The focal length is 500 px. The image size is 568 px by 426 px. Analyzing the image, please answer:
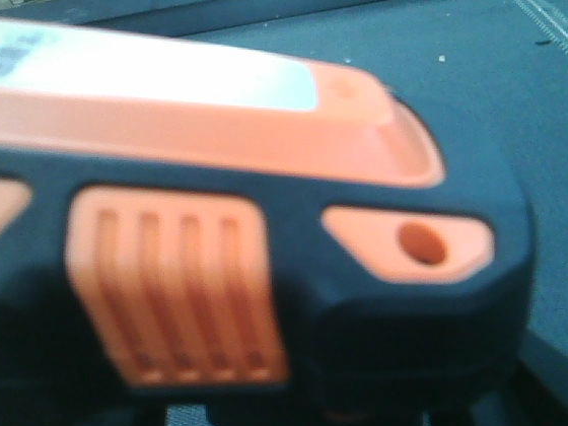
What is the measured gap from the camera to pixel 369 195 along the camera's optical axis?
0.062 meters

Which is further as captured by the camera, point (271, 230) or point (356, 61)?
point (356, 61)

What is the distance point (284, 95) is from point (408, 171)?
0.067ft

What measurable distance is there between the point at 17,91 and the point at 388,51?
49.5 centimetres

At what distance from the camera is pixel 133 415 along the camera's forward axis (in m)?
0.088

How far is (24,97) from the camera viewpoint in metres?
0.062

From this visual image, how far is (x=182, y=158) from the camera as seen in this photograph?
6.1cm

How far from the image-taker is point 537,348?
0.076m

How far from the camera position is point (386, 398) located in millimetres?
60

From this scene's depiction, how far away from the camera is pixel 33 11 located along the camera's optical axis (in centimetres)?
69.9

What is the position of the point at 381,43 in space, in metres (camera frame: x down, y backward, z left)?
(-0.183, -0.532, -0.105)

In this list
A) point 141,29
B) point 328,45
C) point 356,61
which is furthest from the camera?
point 141,29

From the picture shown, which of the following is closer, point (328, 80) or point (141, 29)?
point (328, 80)

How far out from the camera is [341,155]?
6.6 cm

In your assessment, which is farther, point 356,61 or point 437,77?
point 356,61

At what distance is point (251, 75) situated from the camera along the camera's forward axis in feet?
0.240

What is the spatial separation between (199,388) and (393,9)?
629 mm

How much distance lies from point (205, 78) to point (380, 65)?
17.67 inches

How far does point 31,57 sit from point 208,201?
0.033m

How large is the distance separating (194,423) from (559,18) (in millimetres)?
494

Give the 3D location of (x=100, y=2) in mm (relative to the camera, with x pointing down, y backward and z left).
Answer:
(-288, -682, 249)

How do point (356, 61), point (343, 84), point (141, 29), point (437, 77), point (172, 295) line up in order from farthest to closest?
point (141, 29) → point (356, 61) → point (437, 77) → point (343, 84) → point (172, 295)

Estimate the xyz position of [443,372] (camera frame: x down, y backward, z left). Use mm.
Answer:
(18, -58, -18)
